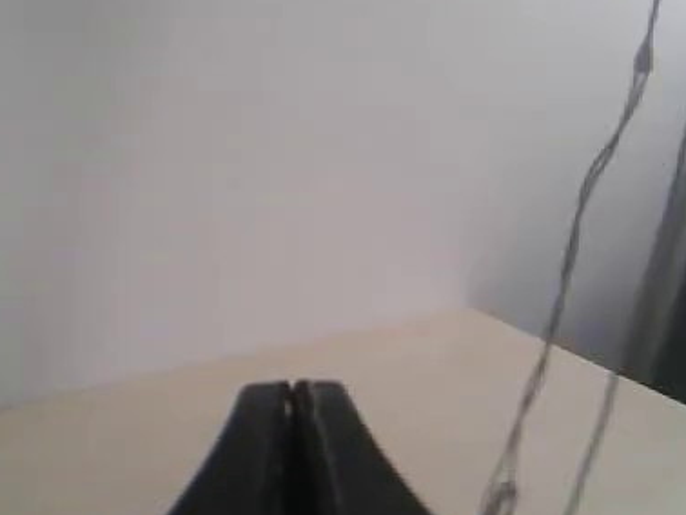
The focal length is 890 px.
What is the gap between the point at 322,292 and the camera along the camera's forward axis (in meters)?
0.949

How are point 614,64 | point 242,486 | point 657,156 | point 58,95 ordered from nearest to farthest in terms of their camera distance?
point 242,486 → point 58,95 → point 614,64 → point 657,156

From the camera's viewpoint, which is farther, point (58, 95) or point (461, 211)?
point (461, 211)

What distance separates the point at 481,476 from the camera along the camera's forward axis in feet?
2.485

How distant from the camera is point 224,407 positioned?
2.572 feet

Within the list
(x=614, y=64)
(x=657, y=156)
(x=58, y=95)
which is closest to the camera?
(x=58, y=95)

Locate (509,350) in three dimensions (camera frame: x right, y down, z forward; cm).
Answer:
(18.8, 10.5, 104.0)

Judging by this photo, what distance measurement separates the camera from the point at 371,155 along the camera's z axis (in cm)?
92.3

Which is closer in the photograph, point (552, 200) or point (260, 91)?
point (260, 91)

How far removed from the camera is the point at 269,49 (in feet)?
2.538

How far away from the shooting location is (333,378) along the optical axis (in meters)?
0.883

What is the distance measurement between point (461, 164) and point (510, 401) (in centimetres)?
28.5

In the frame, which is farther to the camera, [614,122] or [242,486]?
[614,122]

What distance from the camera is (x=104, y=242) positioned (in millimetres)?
723

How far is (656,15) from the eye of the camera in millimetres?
1219

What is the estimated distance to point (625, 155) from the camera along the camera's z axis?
4.290 feet

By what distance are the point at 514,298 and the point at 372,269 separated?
1.055ft

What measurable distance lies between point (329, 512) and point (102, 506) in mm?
574

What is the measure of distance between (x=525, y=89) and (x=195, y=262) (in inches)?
19.33

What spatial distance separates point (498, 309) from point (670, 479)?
1.427 ft

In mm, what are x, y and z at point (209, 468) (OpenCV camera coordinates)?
(-14, 22, 92)

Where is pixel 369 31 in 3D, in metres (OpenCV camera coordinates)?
(0.025, -0.217, 0.853)

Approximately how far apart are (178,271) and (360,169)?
232 millimetres
